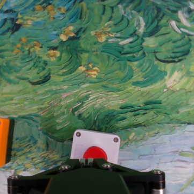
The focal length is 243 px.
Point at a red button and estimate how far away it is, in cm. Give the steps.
Location: (94, 147)
Endpoints: (84, 152), (106, 153)
Span in the image = sqrt((106 - 84)^2 + (153 - 152)^2) = 22 px
Physical span: about 3.0 cm
Distance from the camera = focal length * physical span / span in the image = 243 * 3.0 / 22 = 33.1 cm
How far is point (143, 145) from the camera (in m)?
0.437
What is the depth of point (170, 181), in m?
0.432
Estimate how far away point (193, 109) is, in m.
0.440
